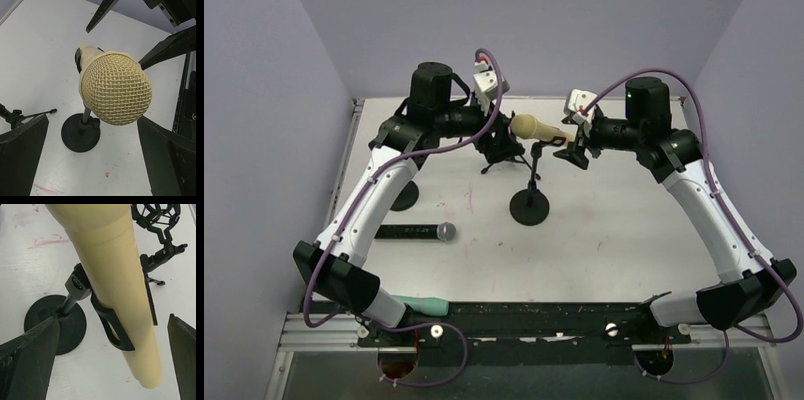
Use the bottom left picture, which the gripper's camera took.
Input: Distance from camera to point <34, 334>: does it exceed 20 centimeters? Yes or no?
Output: no
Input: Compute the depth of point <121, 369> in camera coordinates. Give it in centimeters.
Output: 47.8 centimeters
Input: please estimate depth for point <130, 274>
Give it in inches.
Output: 5.2 inches
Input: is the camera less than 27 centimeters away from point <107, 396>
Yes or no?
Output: no
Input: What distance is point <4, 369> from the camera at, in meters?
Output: 0.087 meters
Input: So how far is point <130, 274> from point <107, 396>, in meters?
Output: 0.381 meters
